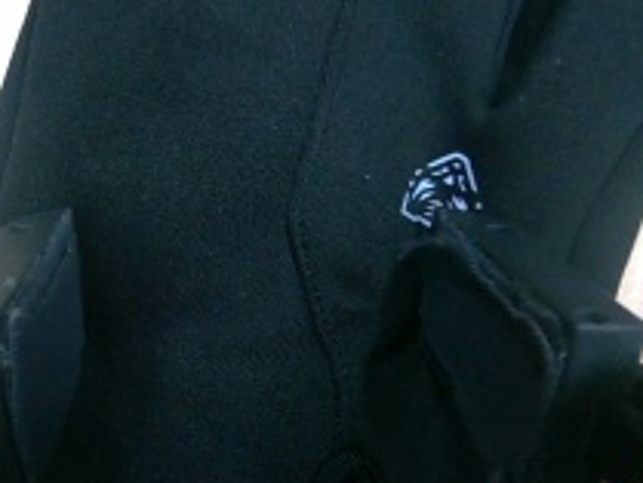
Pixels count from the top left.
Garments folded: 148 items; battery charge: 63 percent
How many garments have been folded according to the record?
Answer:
148 items
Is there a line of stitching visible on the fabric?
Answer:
Yes, there is.
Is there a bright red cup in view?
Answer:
No, there is no bright red cup in view.
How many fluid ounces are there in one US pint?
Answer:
There are 16 US fluid ounces in one US pint.
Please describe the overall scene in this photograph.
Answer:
The photograph is a close view of dark fabric with a stitched seam running down it and a small pale printed design on the right side. Two dark gripper fingers extend into the view from the left and right. Small patches of a lighter surface are visible at the edges.
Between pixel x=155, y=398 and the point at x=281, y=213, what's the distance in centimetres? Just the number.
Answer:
3.2
